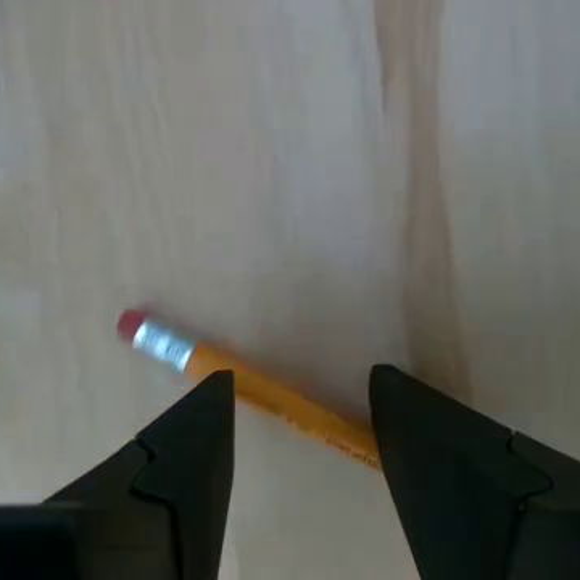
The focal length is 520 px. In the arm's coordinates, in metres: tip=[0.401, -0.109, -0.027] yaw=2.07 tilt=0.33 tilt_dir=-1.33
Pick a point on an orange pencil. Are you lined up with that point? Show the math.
Orange pencil: pixel (256, 387)
Going straight down, the gripper lands at: (300, 387)
Error right in the image ~ -0.003 m
Error up in the image ~ 0.009 m
Image right, in the arm's axes = (cos(yaw), sin(yaw)) = (cos(2.07), sin(2.07)) = (-0.479, 0.878)
Image up, in the arm's axes = (-sin(yaw), cos(yaw)) = (-0.878, -0.479)
Move = error right * image right + error up * image up = -0.003 * (-0.479, 0.878) + 0.009 * (-0.878, -0.479) = (-0.006, -0.007) m
Target = tip + move = (0.401, -0.109) + (-0.006, -0.007) = (0.395, -0.116) m
Distance to move = sqrt((-0.006)**2 + (-0.007)**2) = 0.009 m
Lined up (within 0.02 m)? 0.009 < 0.02, so yes
